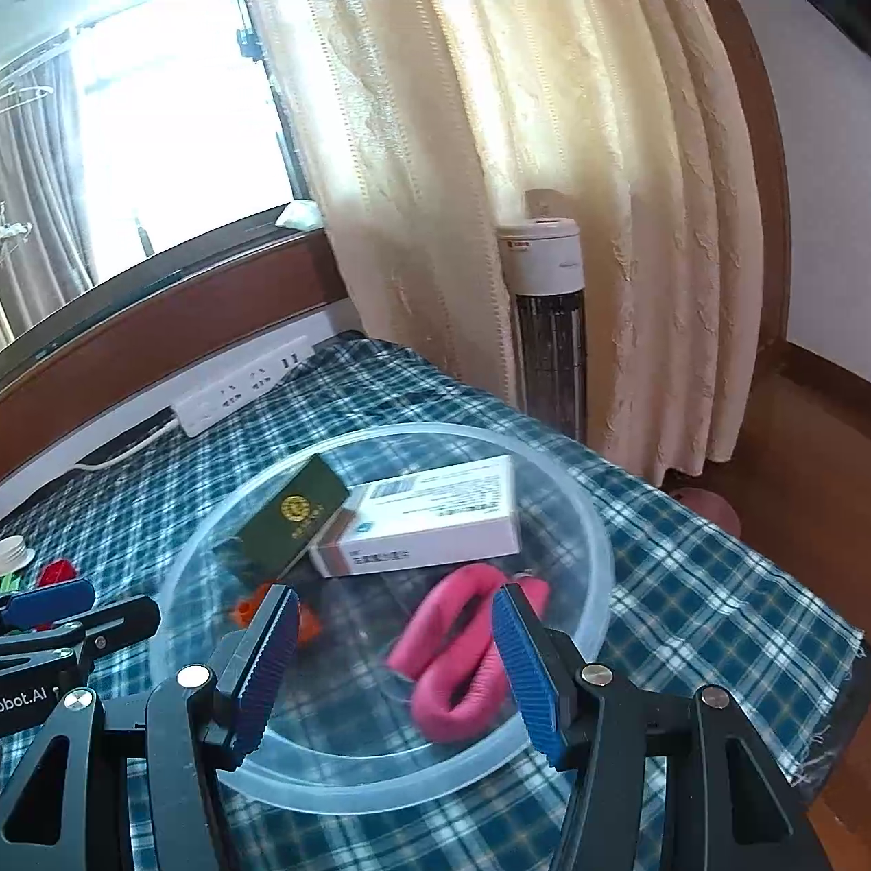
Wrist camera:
Question: Tell me the distance from the viewpoint to the white box at (x=458, y=512).
Answer: Looks like 19.0 cm.

Question: What distance is the pink leather roll at (x=435, y=670) from the camera at?
Answer: Its depth is about 14.9 cm.

Question: What's your best estimate of how long the white box at (x=458, y=512) is?
Answer: It comes to about 9.9 cm.

